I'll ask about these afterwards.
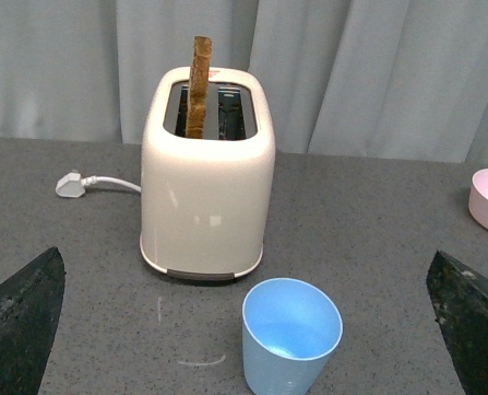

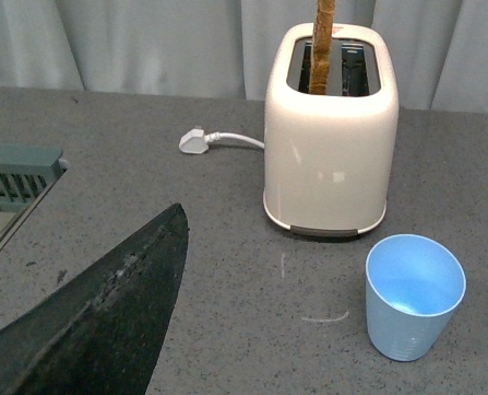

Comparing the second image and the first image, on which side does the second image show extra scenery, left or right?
left

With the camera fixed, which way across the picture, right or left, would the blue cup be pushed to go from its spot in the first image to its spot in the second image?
right

